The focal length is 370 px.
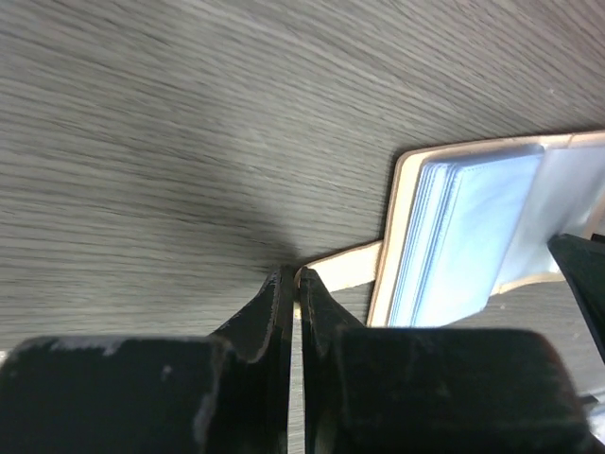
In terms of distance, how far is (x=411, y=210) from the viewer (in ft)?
0.517

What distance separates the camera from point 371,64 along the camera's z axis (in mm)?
124

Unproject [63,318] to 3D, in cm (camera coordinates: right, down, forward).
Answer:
(-8.0, 3.0, 12.2)

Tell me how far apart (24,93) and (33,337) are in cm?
7.8

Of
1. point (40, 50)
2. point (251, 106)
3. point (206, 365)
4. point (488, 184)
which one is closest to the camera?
point (206, 365)

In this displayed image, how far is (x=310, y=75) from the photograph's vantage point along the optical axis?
117mm

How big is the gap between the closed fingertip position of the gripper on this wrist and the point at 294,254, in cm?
0.8

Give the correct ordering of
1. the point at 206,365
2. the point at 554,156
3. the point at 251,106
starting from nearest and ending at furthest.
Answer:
the point at 206,365 → the point at 251,106 → the point at 554,156

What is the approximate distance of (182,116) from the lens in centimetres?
10.7

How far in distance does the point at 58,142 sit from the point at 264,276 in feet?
0.274

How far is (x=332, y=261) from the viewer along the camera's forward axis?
0.523 feet

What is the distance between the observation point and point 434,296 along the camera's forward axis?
0.182 m

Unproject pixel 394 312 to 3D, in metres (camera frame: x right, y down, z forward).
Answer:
(0.045, 0.042, 0.184)

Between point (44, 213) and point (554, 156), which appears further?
point (554, 156)

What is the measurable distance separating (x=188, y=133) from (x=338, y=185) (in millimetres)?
59

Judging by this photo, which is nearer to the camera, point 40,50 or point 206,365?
point 206,365

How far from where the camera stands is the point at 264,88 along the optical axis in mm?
113

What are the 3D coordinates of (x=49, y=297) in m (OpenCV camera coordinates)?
(-0.081, 0.022, 0.117)

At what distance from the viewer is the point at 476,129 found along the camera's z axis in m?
0.160

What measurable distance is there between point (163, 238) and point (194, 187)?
0.067ft

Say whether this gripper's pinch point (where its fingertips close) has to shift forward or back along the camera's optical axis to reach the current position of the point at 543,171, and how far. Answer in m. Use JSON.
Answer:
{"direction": "forward", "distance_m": 0.041}

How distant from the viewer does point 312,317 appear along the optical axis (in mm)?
91

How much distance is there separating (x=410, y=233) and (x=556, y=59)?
0.098 m

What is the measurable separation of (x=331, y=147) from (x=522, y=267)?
0.546 feet

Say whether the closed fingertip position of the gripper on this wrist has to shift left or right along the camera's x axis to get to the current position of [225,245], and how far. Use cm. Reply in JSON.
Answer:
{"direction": "left", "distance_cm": 2.5}

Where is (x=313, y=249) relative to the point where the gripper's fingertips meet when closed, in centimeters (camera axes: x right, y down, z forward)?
(0.7, -1.0, 0.4)

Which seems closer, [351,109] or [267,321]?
[267,321]
